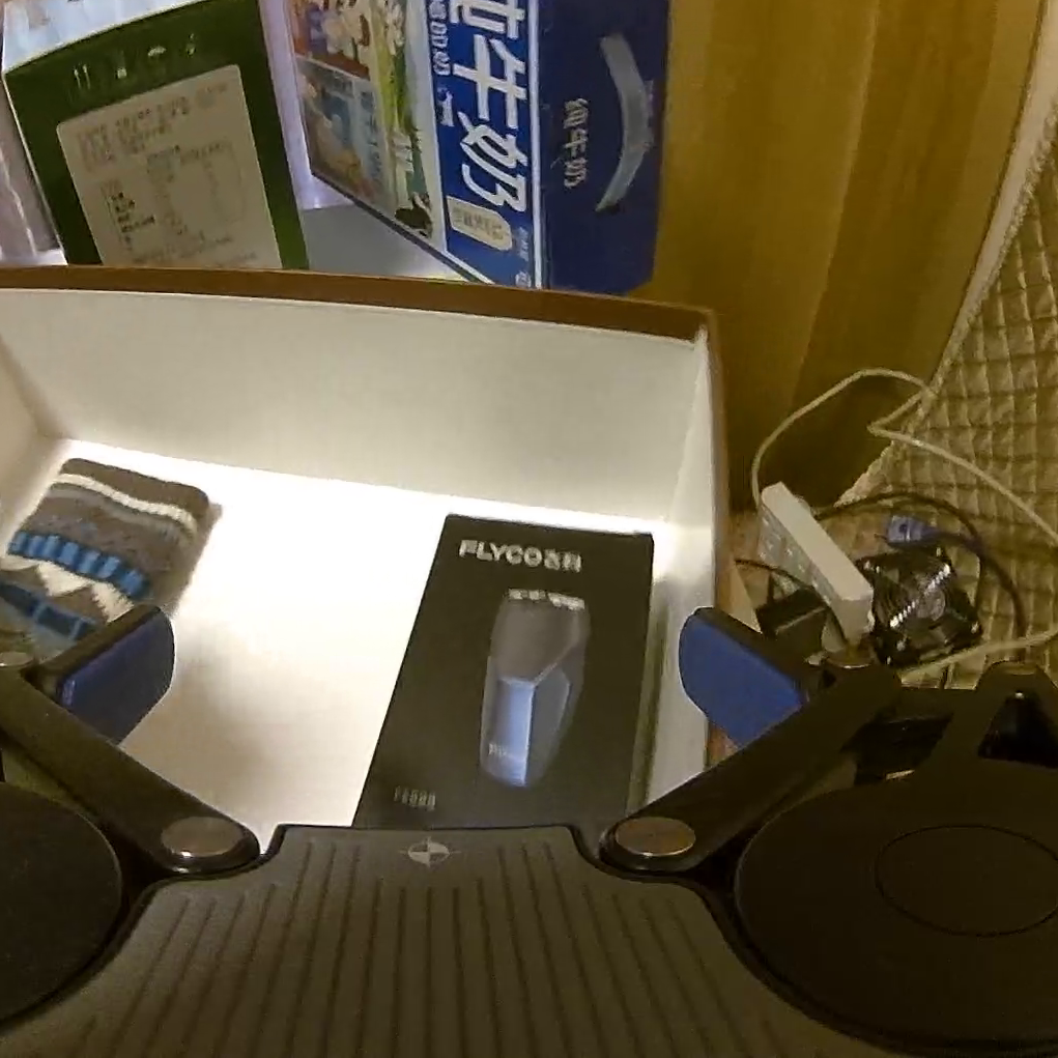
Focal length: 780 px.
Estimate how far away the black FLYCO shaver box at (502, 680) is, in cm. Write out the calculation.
Actual size ≈ 7.9 cm
Edge pixels: (400, 670), (644, 695)
Apparent size = √((644 - 400)² + (695 - 670)²) = 245 px
Depth = focal length × actual size / apparent size = 780 × 7.9 / 245 = 25.2 cm
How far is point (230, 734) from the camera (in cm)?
27.4
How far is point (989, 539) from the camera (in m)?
0.578
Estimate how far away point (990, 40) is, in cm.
47.5
